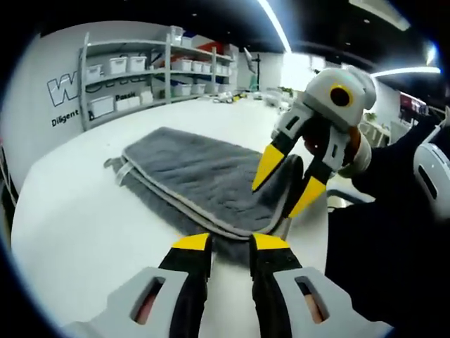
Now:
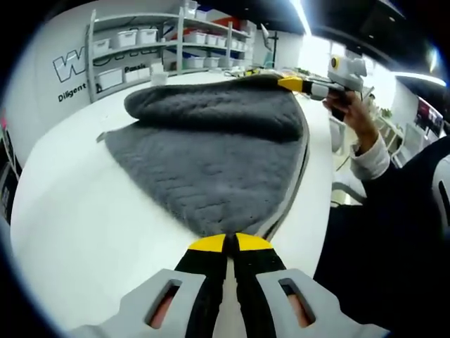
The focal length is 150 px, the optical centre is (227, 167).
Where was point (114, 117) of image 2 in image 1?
[116, 145]
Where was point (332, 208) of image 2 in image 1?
[329, 213]
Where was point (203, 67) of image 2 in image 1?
[190, 95]
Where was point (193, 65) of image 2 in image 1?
[180, 92]
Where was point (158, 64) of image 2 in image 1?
[147, 92]
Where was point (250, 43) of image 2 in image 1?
[234, 67]
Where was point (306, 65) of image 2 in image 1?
[288, 83]
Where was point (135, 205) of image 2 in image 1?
[161, 224]
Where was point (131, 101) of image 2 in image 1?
moved
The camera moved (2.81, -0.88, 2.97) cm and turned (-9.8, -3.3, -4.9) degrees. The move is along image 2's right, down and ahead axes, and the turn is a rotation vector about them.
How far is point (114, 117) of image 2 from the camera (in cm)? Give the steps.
Match in image 1: (116, 145)
Lens distortion: too large to triangulate
Estimated depth ~ 34.0 cm
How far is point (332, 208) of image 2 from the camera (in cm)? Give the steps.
Match in image 1: (329, 213)
Lens distortion: too large to triangulate
Estimated depth ~ 27.9 cm
